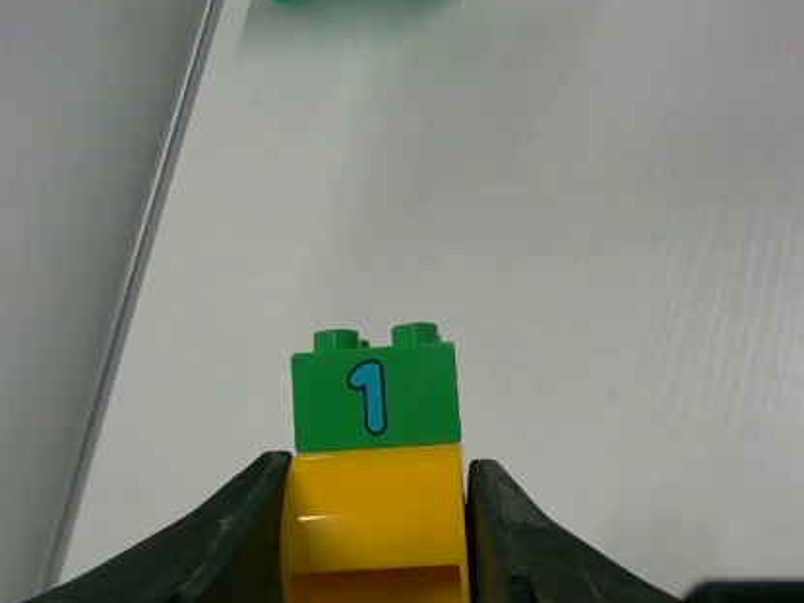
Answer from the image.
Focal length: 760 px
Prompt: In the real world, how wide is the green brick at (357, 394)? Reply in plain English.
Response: The green brick at (357, 394): about 1.9 centimeters.

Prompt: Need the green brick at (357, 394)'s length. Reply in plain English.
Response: It's 3.1 centimeters long.

